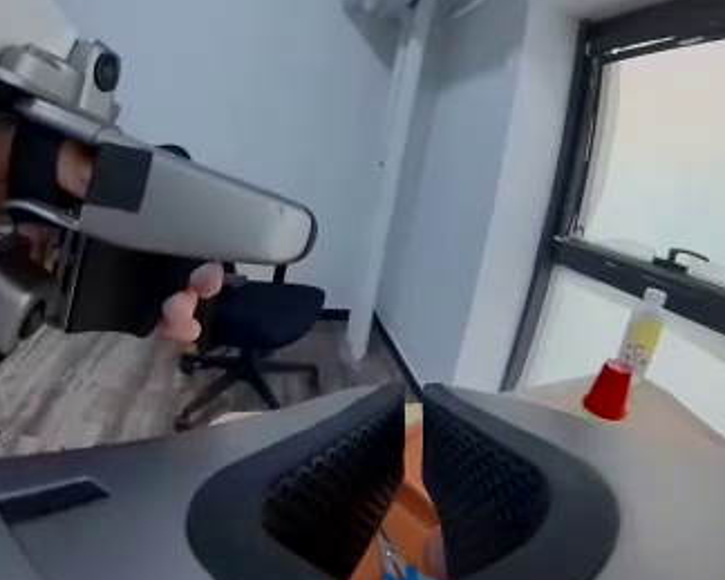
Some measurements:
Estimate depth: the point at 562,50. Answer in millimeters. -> Approx. 877 mm
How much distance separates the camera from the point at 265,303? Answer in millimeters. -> Approx. 1376 mm
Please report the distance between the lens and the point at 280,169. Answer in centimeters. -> Approx. 182.0 cm
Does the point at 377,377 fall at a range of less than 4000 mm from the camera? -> Yes
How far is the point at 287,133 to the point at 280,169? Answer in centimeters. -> Approx. 20.4 cm
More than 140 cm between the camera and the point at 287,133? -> Yes
